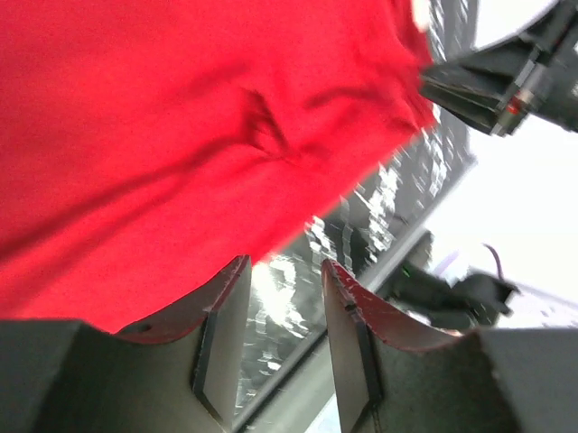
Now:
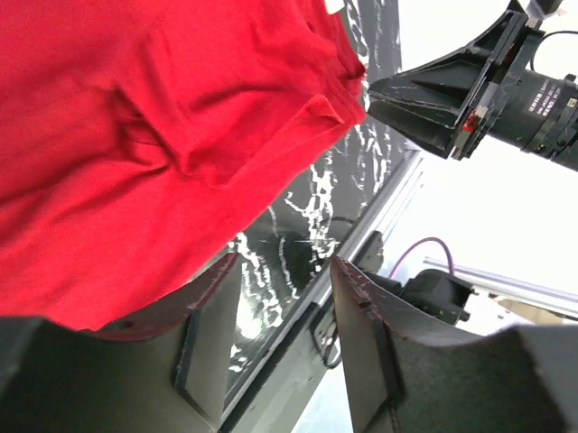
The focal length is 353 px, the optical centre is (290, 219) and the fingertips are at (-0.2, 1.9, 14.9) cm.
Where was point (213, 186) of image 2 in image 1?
[309, 174]
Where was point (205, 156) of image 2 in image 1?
[307, 148]
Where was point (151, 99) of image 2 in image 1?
[276, 98]
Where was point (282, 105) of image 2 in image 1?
[369, 109]
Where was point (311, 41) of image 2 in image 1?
[398, 53]
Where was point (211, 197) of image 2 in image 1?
[304, 183]
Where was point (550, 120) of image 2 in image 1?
out of view
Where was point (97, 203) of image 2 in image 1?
[223, 181]
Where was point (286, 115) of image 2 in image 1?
[371, 117]
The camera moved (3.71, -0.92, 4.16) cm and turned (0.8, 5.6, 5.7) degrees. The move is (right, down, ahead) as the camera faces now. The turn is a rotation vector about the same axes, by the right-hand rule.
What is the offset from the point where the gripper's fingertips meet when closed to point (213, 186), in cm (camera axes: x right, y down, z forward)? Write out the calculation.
Match in image 1: (309, 174)
Lens distortion: small
With the camera's turn undone = (309, 174) rotated by (-0.8, -5.6, -5.7) degrees = (270, 179)
Disparity in x = 270 - 213 = 57 px
Pixels from centre = 270 - 290 = -20 px
Depth = (focal length * move right - pixels from centre * move ahead) / disparity = (353 * 3.71 - (-20) * 4.16) / 57 = (1309.63 - (-83.2)) / 57 = 1392.83 / 57 = 24.4 cm
Right of the camera = (x - centre x) * depth / focal length = (213 - 290) * 24.4 / 353 = -5.3 cm
Down from the camera = (y - centre y) * depth / focal length = (186 - 219) * 24.4 / 353 = -2.3 cm
From the fingertips = (right, down, depth) - fingertips = (-5.3, -2.3, 24.4) - (-0.2, 1.9, 14.9) = (-5.1, -4.2, 9.5) cm
Is that point where the fingertips would close? no
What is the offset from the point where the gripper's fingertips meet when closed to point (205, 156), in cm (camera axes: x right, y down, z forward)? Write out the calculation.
Match in image 1: (307, 148)
Lens distortion: small
With the camera's turn undone = (307, 148) rotated by (-0.8, -5.6, -5.7) degrees = (266, 153)
Disparity in x = 266 - 205 = 61 px
Pixels from centre = 266 - 290 = -24 px
Depth = (focal length * move right - pixels from centre * move ahead) / disparity = (353 * 3.71 - (-24) * 4.16) / 61 = (1309.63 - (-99.84)) / 61 = 1409.47 / 61 = 23.1 cm
Right of the camera = (x - centre x) * depth / focal length = (205 - 290) * 23.1 / 353 = -5.6 cm
Down from the camera = (y - centre y) * depth / focal length = (156 - 219) * 23.1 / 353 = -4.1 cm
From the fingertips = (right, down, depth) - fingertips = (-5.6, -4.1, 23.1) - (-0.2, 1.9, 14.9) = (-5.4, -6.0, 8.2) cm
Is that point where the fingertips would close? no
